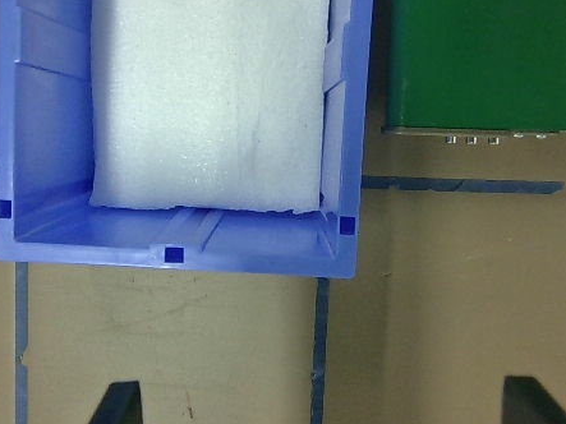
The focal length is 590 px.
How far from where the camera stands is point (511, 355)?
1.597 ft

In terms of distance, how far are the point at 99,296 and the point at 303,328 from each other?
16.5 centimetres

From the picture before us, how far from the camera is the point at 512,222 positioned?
0.471m

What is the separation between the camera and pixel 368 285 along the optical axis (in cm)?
47.6

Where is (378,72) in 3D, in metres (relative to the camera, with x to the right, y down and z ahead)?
(0.072, -0.106, 0.445)

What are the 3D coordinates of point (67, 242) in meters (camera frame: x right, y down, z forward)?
(-0.123, 0.017, 0.337)

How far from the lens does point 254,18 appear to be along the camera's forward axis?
0.411 meters

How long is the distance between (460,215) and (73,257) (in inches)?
11.53

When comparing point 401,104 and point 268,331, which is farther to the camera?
point 268,331

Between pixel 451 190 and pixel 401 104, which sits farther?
pixel 451 190

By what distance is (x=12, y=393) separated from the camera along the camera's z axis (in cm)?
48.5

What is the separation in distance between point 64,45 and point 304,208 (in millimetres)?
197

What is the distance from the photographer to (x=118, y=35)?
1.348 feet

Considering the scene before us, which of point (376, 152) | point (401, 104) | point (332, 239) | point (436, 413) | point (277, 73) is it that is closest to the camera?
point (332, 239)

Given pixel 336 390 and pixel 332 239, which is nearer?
pixel 332 239

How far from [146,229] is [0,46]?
137 mm

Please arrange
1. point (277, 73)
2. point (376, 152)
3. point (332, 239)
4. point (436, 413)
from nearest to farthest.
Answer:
point (332, 239) < point (277, 73) < point (376, 152) < point (436, 413)

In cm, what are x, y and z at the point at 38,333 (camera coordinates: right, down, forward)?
(-19.6, 9.8, 47.8)

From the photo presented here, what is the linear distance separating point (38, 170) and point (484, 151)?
32.4 centimetres

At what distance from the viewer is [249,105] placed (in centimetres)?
42.0

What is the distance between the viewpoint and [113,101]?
418 millimetres

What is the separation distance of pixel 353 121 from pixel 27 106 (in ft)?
0.605

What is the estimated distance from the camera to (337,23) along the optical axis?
373 millimetres
